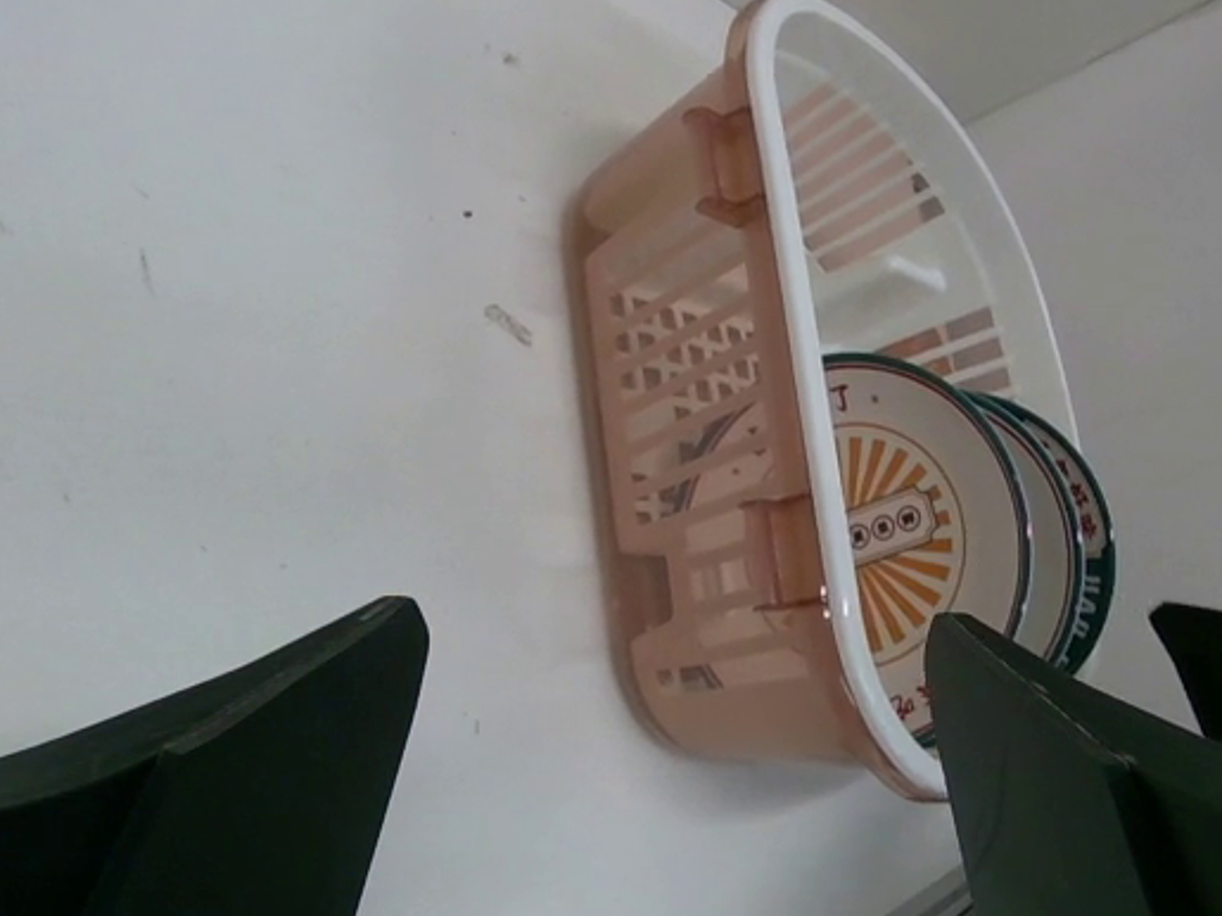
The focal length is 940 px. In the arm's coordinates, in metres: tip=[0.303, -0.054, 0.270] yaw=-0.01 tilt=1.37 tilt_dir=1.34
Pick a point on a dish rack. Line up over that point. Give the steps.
Dish rack: pixel (710, 342)
Spot straight below the gripper: (116, 761)
Offset right in the image ≈ 0.171 m
Offset up in the image ≈ 0.201 m
Image right, in the arm's axes = (cos(yaw), sin(yaw)) = (cos(-0.01), sin(-0.01)) = (1.000, -0.010)
Image up, in the arm's axes = (-sin(yaw), cos(yaw)) = (0.010, 1.000)
Move = offset right * image right + offset up * image up = 0.171 * (1.000, -0.010) + 0.201 * (0.010, 1.000) = (0.173, 0.199) m
Target = tip + move = (0.303, -0.054) + (0.173, 0.199) = (0.476, 0.145) m
Length of the move = sqrt(0.173^2 + 0.199^2) = 0.264 m
Lined up already (within 0.02 m)? 0.264 >= 0.02, so no
